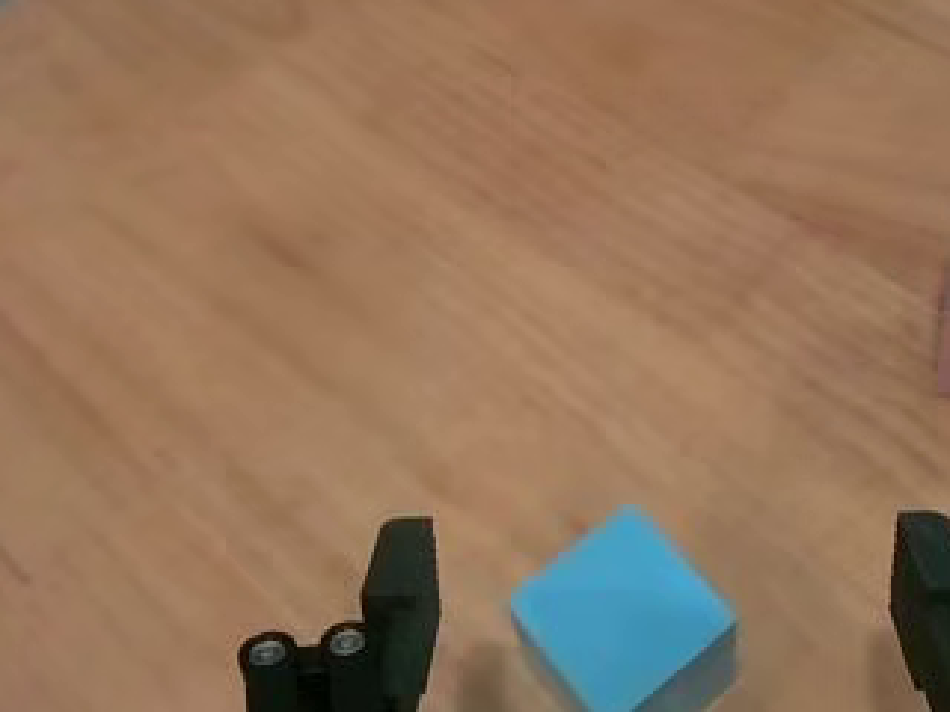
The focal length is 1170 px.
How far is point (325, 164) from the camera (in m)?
0.324
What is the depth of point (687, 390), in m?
0.267
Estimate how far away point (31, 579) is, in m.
0.250
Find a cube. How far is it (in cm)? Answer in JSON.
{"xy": [624, 618], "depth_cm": 20.3}
